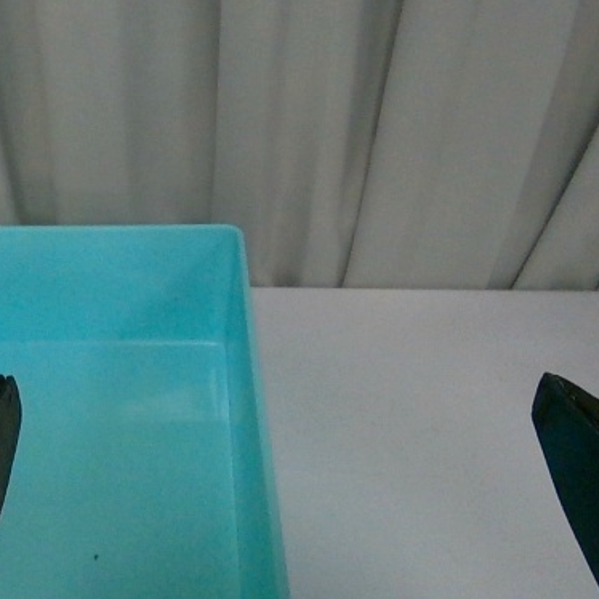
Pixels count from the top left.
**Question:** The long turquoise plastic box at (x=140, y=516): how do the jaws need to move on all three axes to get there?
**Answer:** 4.8 cm to the left, 24.8 cm down and 16.2 cm forward to reach the long turquoise plastic box at (x=140, y=516).

